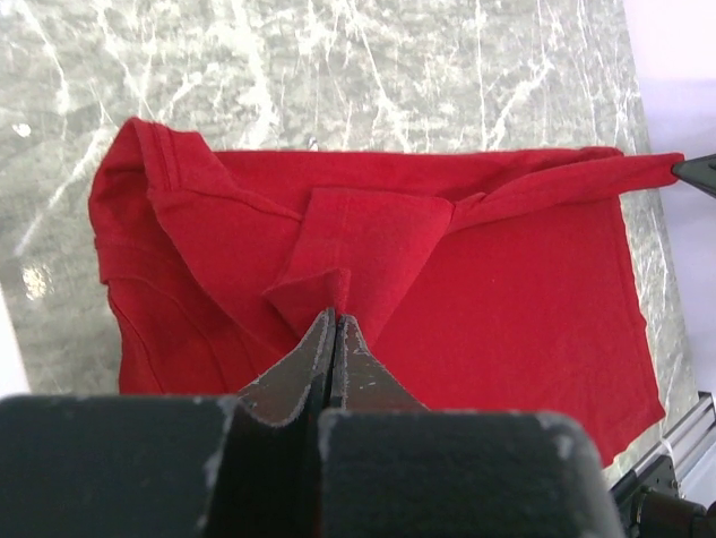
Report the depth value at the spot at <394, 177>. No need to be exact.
approx. 14 inches
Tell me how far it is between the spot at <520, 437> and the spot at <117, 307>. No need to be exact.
approx. 10 inches
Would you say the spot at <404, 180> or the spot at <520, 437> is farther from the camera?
the spot at <404, 180>
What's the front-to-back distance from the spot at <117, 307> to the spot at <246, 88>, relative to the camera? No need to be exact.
approx. 3 inches
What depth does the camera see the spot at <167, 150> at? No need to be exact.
approx. 10 inches
